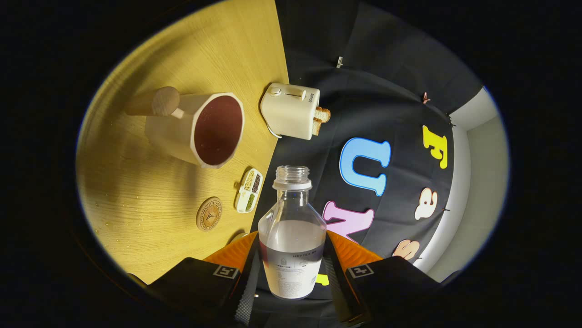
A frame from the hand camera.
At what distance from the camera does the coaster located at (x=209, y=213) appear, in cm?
24.8 cm
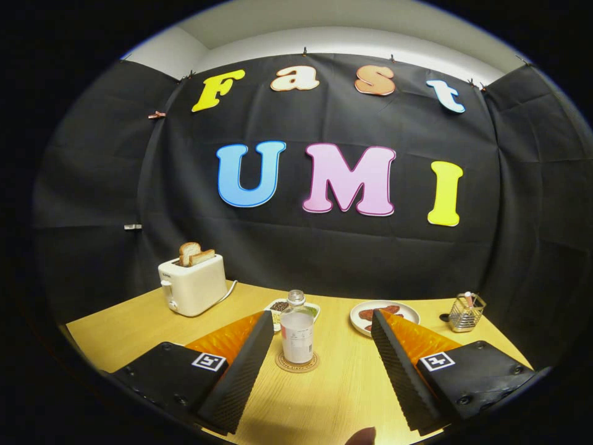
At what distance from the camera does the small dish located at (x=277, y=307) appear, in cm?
50.5 cm
